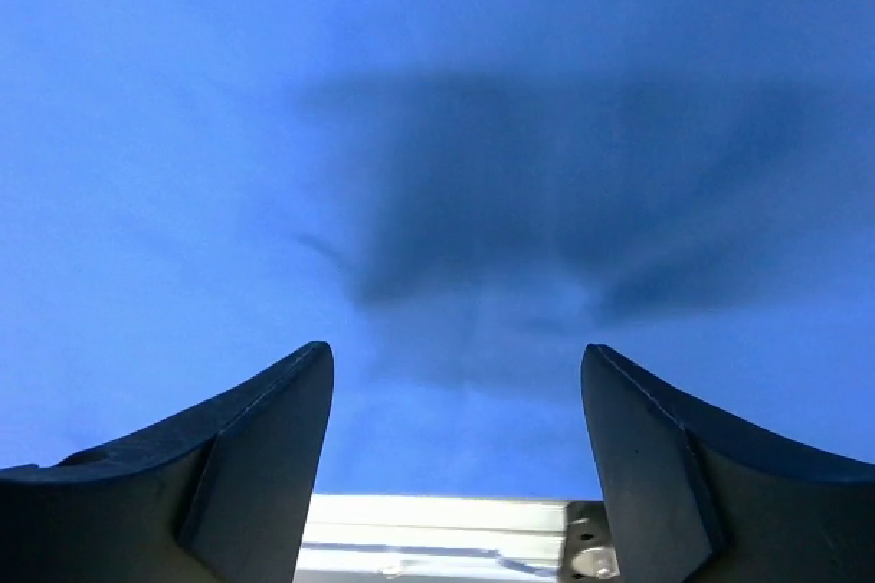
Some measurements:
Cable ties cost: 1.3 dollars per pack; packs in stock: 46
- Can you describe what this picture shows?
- Two dark gripper fingers reach over a plain, empty blue surface with soft shadows on it, and a silvery metal strip runs along the bottom edge.
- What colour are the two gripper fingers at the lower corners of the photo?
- The gripper fingers are black.
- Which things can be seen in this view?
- Gripper fingers, a flat surface, shadows, a metal strip
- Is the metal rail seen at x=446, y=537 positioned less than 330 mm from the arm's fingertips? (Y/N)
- Y
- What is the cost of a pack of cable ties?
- A pack of cable ties costs 1.3 dollars.
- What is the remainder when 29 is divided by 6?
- Five
